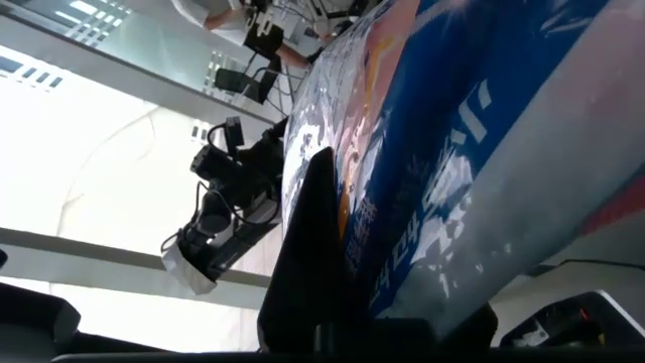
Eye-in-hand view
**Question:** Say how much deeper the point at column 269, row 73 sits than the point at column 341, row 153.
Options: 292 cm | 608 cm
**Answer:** 292 cm

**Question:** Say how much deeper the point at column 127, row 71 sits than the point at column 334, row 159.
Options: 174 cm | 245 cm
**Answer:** 245 cm

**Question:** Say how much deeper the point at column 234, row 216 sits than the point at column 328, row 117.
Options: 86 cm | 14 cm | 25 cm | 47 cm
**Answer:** 47 cm

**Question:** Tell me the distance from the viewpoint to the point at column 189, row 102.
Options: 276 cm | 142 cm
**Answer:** 276 cm

